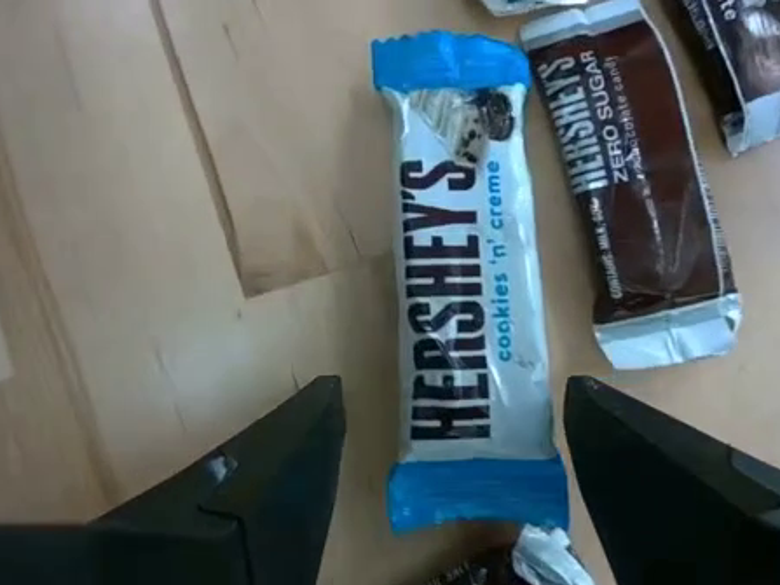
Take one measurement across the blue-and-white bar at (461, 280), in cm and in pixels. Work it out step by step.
True span ≈ 2.6 cm
Edge pixels: (397, 283), (540, 278)
Apparent span = √((540 − 397)² + (283 − 278)²) = 143 px
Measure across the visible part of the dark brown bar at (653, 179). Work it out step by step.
True span ≈ 2.5 cm
Edge pixels: (577, 199), (702, 167)
Apparent span = √((702 − 577)² + (199 − 167)²) = 129 px
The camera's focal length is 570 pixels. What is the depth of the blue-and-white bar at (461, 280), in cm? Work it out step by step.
Distance from the camera = focal length × true span ÷ apparent span = 570 × 2.6 ÷ 143 = 10.4 cm
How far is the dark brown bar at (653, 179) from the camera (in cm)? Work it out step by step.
Distance from the camera = focal length × true span ÷ apparent span = 570 × 2.5 ÷ 129 = 11.0 cm
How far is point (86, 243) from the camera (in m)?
0.10
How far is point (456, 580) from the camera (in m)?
0.10
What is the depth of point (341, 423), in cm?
9.9
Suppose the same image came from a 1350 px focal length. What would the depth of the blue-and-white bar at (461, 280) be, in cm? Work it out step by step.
Distance from the camera = focal length × true span ÷ apparent span = 1350 × 2.6 ÷ 143 = 24.5 cm
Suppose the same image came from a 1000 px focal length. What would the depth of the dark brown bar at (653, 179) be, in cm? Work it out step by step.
Distance from the camera = focal length × true span ÷ apparent span = 1000 × 2.5 ÷ 129 = 19.4 cm
